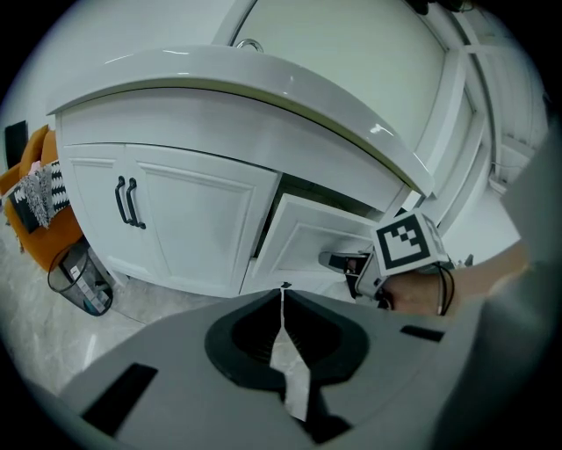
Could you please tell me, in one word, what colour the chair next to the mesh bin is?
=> Orange
Distance of the spot at pixel <258, 157> from the lens? Round it.
=> About 19 cm from the camera.
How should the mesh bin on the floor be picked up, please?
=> Grip it by its rim and keep it upright so that nothing inside spills out.
Need to know if the spot at pixel <372, 286> is further from the camera than the spot at <302, 243>.
=> no
For this image, determine the depth of the spot at pixel <333, 264>. Round it.
=> Close to 22 cm.
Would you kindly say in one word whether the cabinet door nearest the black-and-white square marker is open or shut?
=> Open
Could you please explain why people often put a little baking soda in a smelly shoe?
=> Baking soda helps absorb moisture and neutralise the acids that cause unpleasant smells.
